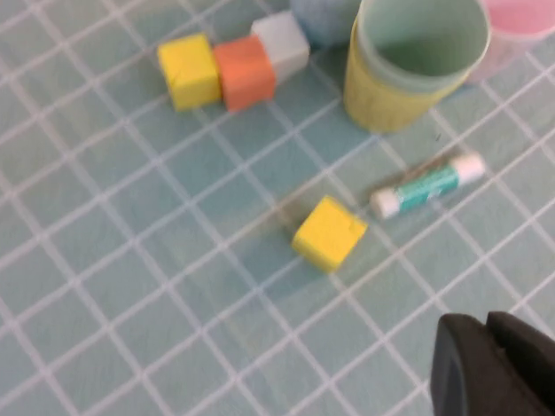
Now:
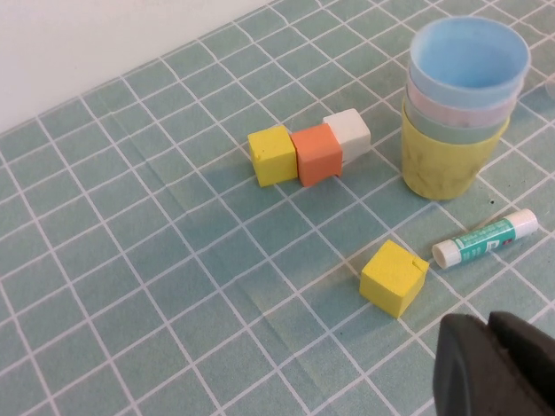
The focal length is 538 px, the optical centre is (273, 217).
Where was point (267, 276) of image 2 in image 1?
[187, 225]
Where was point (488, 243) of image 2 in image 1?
[430, 193]
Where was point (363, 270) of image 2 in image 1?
[298, 233]
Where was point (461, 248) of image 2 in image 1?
[401, 200]
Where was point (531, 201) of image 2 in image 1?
[479, 137]
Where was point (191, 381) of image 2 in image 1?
[108, 345]
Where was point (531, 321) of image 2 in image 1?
[462, 276]
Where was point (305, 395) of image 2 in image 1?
[230, 360]
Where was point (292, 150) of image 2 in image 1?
[214, 73]
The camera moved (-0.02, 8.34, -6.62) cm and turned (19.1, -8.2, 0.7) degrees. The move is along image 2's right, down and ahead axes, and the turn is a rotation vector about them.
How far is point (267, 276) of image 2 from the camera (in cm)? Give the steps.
Same point in image 1: (187, 225)
Lens distortion: small
With the camera's turn undone = (187, 225) rotated by (-19.1, 8.2, -0.7) degrees = (264, 412)
Disparity in y = 412 - 276 = 136 px
Pixels from centre = 412 - 217 = 195 px
Depth = (focal length × move down - pixels from centre × move ahead) / disparity = (538 × 8.34 - 195 × (-6.62)) / 136 = (4486.92 - (-1290.9)) / 136 = 5777.82 / 136 = 42.5 cm
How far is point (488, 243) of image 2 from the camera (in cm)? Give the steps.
Same point in image 1: (430, 193)
Lens distortion: small
With the camera's turn undone = (430, 193) rotated by (-19.1, 8.2, -0.7) degrees = (528, 378)
Disparity in y = 378 - 243 = 135 px
Pixels from centre = 378 - 217 = 161 px
Depth = (focal length × move down - pixels from centre × move ahead) / disparity = (538 × 8.34 - 161 × (-6.62)) / 135 = (4486.92 - (-1065.82)) / 135 = 5552.74 / 135 = 41.1 cm
